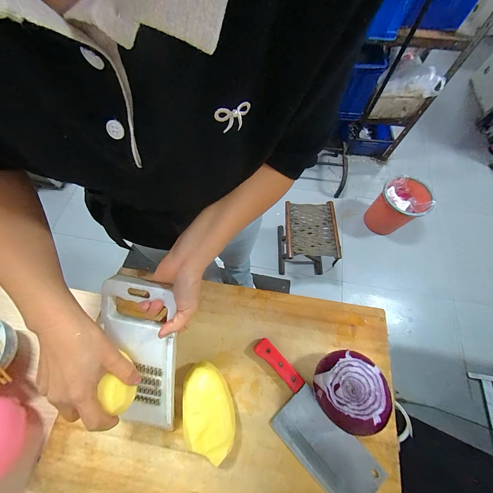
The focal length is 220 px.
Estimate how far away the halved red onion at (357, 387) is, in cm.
35.2
